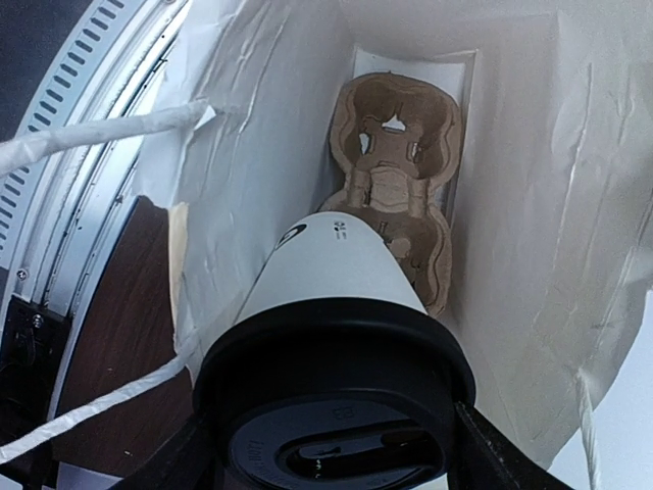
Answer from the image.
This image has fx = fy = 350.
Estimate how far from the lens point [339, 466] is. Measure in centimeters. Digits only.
8.9
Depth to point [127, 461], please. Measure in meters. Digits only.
0.348
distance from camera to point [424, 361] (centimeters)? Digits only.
8.2
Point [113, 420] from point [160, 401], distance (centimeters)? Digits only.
7.1
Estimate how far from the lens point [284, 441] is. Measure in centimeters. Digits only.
8.1
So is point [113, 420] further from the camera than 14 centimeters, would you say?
Yes
